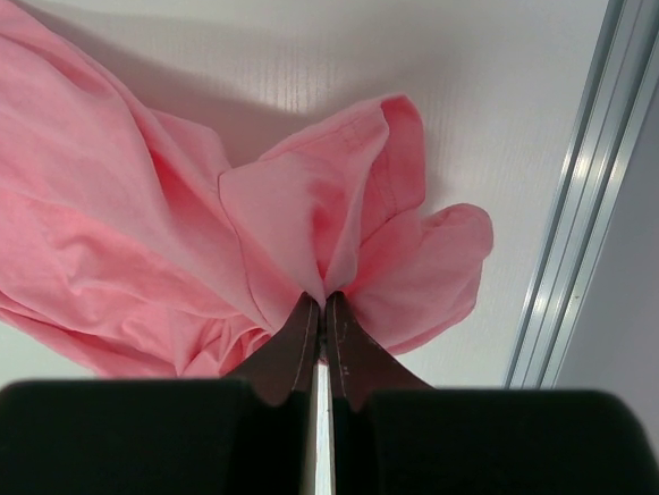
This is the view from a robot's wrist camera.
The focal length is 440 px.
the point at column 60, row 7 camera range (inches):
10.5
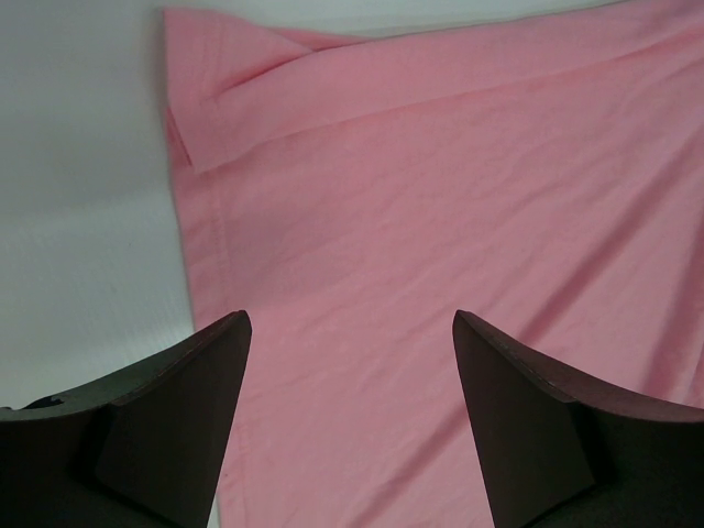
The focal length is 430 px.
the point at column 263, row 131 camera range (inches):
8.6
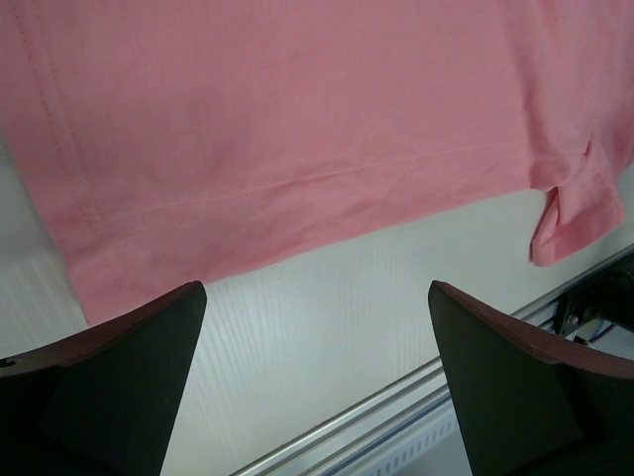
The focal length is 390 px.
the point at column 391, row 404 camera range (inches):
13.7
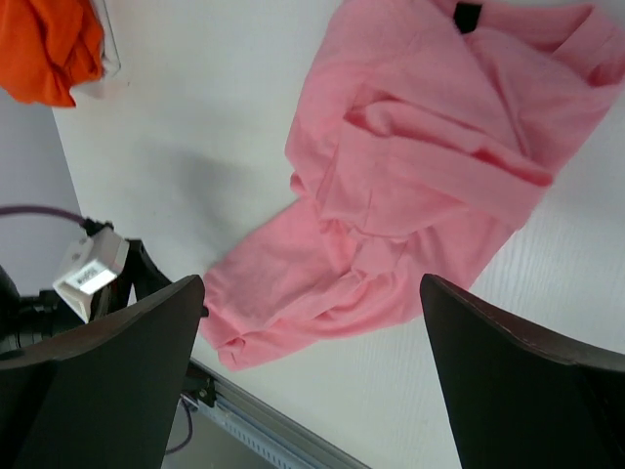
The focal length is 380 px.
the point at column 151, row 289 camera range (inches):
16.1
